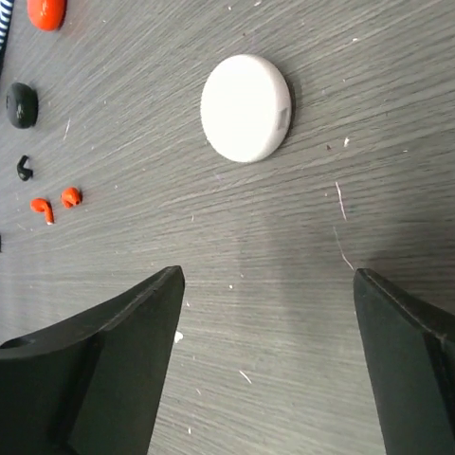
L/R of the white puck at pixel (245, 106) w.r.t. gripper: left
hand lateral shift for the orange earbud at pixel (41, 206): 0.243 m left
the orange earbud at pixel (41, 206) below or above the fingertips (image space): above
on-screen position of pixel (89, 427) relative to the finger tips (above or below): below
